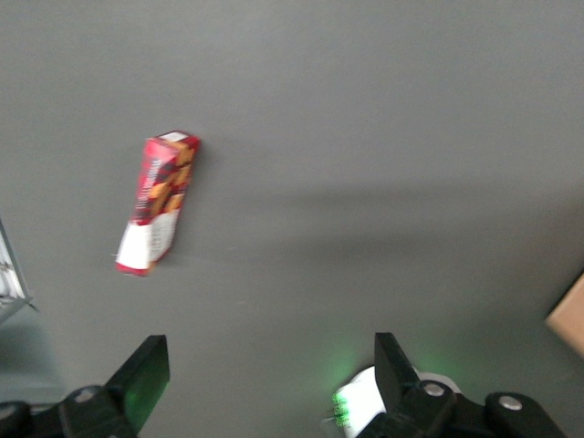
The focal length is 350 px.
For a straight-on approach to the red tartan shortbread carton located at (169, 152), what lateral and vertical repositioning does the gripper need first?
It needs 15.0 centimeters to the left and 9.4 centimeters up.
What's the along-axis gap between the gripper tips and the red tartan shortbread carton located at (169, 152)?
32.0 centimeters in the pointing direction.
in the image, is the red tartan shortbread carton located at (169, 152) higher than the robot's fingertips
Yes.
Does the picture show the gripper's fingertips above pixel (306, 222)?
No.
